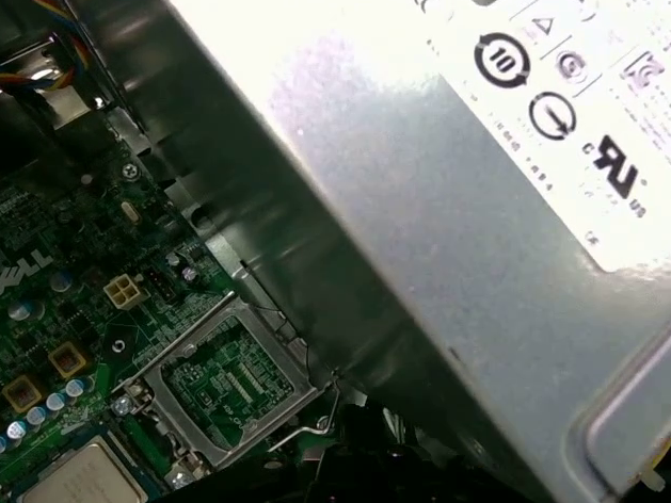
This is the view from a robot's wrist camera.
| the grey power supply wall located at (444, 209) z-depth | 1.7 inches |
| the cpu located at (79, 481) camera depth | 5.8 inches |
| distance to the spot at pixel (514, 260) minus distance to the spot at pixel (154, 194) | -5.3 inches |
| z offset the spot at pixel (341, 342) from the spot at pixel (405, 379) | 1.2 inches |
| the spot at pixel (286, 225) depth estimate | 2.4 inches |
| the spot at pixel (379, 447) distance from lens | 4.4 inches |
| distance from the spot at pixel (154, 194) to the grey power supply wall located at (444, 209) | 6.4 inches |
